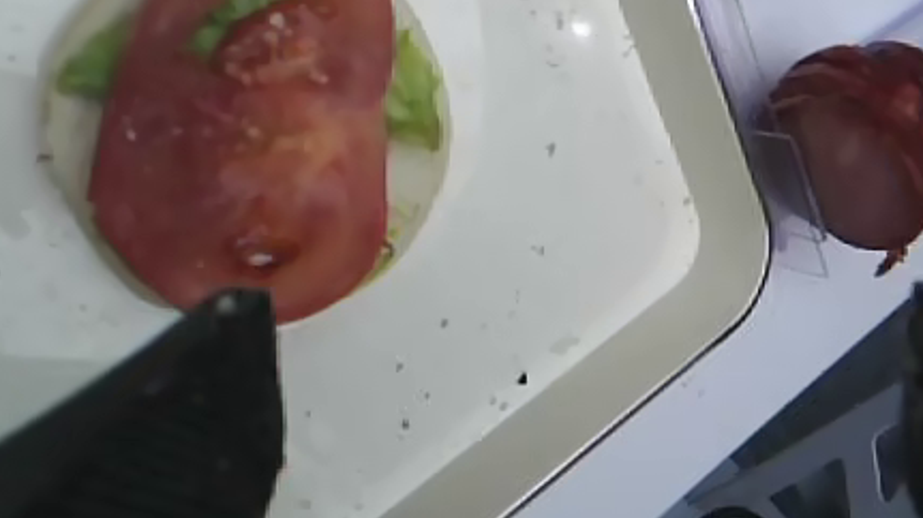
Advance the TCP 150 mm along its approach direction: would it remain short of the tomato slice? Return a boolean.
false
Where is the tomato slice left-right relative to the gripper fingers, and how far? Reply in plain English.
The left/right gap between the gripper fingers and the tomato slice measures 77 mm to the left.
